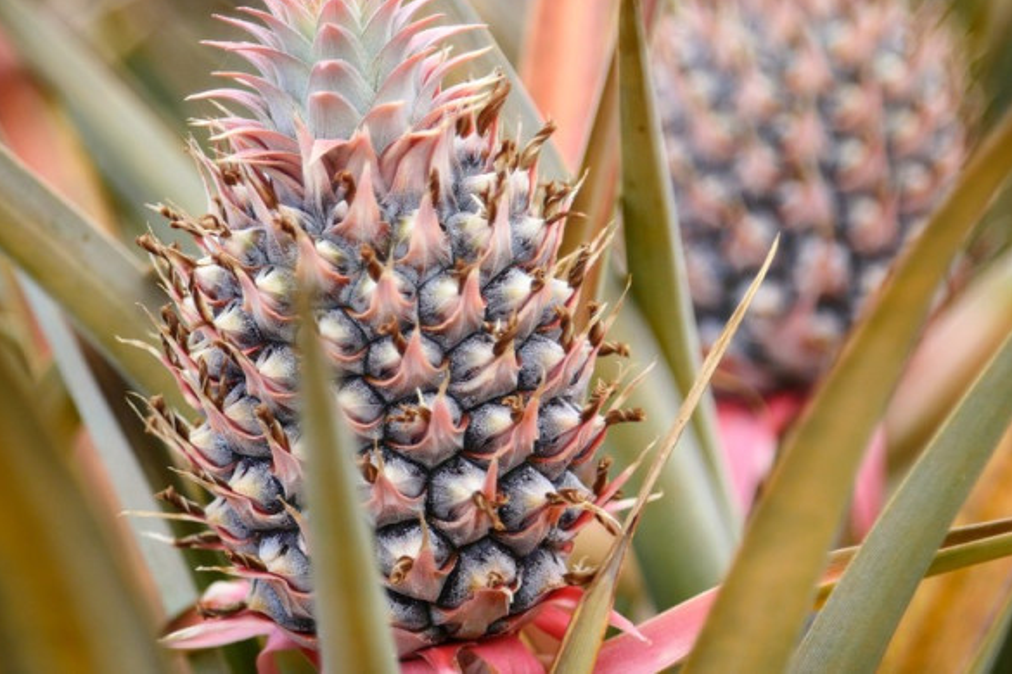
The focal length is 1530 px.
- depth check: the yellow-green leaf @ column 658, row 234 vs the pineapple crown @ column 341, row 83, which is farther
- The yellow-green leaf is farther.
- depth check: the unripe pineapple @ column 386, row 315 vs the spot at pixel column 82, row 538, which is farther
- The unripe pineapple @ column 386, row 315 is farther.
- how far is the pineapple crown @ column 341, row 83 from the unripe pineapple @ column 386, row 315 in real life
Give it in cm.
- roughly 5.5 cm
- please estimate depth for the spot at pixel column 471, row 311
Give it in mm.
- Around 346 mm.
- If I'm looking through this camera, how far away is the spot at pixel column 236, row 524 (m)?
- 0.363 m, roughly.
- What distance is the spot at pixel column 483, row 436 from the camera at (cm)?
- 35.1 cm from the camera.
